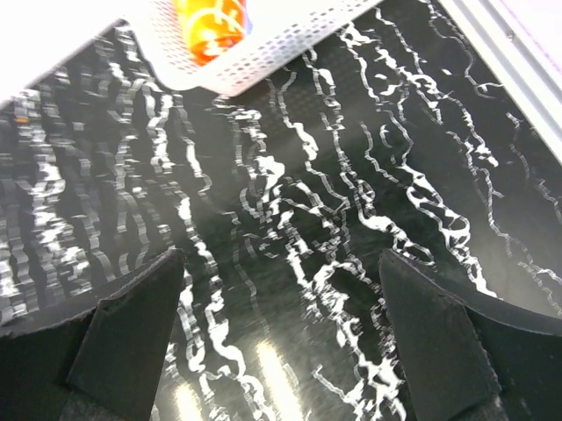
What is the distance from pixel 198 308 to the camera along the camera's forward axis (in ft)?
1.360

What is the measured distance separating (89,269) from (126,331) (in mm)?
443

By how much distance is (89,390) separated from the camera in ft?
0.256

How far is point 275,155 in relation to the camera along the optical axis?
0.417 metres

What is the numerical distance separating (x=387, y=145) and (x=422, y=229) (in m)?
0.099

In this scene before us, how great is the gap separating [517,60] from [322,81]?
205mm

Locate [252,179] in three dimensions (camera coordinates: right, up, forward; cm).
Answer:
(-3.9, 4.3, 42.2)

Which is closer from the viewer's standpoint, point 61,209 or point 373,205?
point 373,205

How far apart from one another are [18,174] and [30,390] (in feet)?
2.061

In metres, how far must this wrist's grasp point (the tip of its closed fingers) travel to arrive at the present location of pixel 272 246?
0.251

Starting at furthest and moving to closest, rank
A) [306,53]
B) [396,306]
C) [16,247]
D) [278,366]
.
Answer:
[16,247] > [306,53] > [278,366] > [396,306]

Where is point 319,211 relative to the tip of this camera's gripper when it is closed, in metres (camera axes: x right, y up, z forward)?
(0.041, 0.022, 0.240)

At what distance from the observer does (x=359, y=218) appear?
1.228 ft

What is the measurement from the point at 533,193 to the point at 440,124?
0.112 meters

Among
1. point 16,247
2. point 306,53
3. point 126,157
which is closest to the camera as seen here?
point 306,53

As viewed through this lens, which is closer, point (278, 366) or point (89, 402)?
point (89, 402)

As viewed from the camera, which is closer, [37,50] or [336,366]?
[336,366]

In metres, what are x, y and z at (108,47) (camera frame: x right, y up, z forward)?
(-0.278, 0.264, 0.538)

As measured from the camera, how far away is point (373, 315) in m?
0.354

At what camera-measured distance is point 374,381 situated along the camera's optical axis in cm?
34.3

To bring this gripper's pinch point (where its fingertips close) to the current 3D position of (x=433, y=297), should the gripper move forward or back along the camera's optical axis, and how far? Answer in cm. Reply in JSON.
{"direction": "back", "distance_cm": 5.2}

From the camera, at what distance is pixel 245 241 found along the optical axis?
0.410 meters

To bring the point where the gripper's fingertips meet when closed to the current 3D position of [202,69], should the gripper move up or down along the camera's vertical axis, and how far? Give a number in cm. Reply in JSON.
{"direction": "up", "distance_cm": 16.5}

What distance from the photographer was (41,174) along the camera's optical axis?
0.534m

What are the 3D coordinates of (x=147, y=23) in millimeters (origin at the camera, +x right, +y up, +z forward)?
(-155, 215, 383)

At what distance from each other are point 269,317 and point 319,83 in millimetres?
283

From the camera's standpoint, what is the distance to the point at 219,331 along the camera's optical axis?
40.1 centimetres
